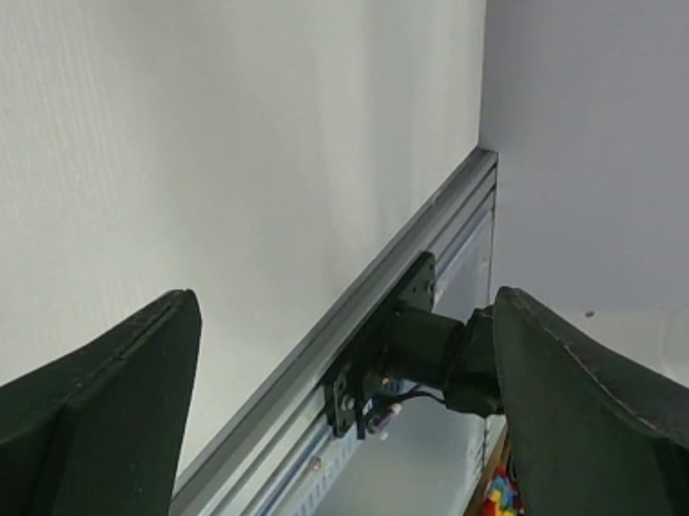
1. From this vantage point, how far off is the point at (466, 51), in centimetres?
Approx. 66.9 cm.
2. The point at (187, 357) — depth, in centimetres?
Approx. 14.1 cm.
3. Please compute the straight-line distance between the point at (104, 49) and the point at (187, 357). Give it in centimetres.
Approx. 18.6 cm.
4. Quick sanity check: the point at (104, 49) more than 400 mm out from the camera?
No.
